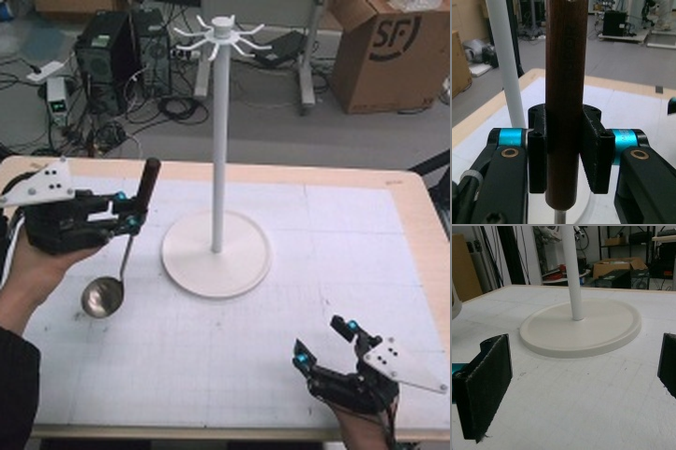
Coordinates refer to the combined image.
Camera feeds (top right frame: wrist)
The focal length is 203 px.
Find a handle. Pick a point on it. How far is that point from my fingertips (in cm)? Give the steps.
Where the fingertips would meet: pixel (560, 125), depth ≈ 11.4 cm
Handle: pixel (565, 102), depth ≈ 8.8 cm
Ahead = object depth - fingertip depth = 8.8 - 11.4 = -2.6 cm
Right of the fingertips ≈ 0.0 cm
Down from the fingertips ≈ -1.2 cm
Total distance = √(ahead² + right² + down²) = √((-2.6)² + 0.0² + (-1.2)²) = 2.9 cm
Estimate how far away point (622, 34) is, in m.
3.106
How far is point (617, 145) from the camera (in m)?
0.078
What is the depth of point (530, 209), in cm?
30.4
